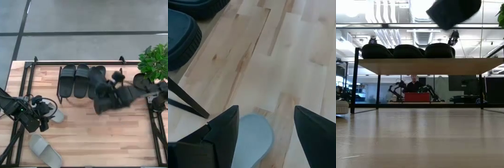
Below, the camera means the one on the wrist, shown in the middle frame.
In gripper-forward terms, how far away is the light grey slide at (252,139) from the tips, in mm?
Still 116 mm.
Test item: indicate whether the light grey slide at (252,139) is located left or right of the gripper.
The light grey slide at (252,139)? left.
